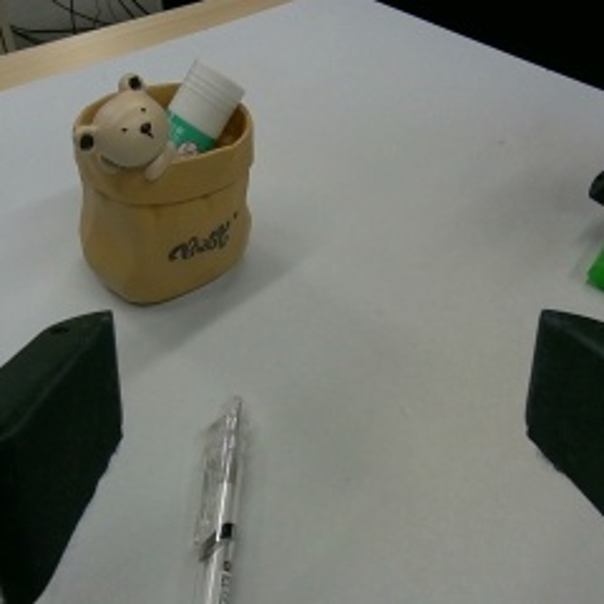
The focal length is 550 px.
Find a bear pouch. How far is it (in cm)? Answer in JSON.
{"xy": [164, 227], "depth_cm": 23.4}
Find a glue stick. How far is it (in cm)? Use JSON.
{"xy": [205, 101], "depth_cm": 23.6}
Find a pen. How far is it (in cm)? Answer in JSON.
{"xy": [212, 539], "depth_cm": 18.8}
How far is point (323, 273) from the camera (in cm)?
29.4
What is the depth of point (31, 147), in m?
0.348
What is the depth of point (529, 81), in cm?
47.7
